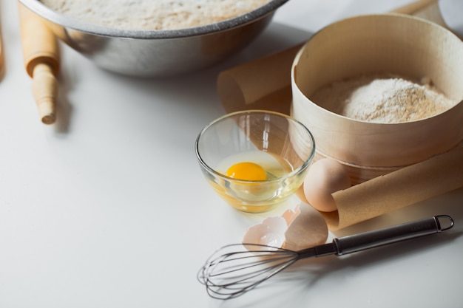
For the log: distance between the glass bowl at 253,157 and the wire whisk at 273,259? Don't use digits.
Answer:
five inches
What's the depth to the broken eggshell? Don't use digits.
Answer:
thirty-two inches
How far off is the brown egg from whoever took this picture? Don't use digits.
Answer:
thirty-four inches
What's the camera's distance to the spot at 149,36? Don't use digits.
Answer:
thirty-six inches
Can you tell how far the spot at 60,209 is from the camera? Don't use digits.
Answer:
thirty-five inches
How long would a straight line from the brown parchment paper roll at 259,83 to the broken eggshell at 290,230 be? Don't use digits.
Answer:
nine inches
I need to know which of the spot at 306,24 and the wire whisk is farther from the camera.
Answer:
the spot at 306,24
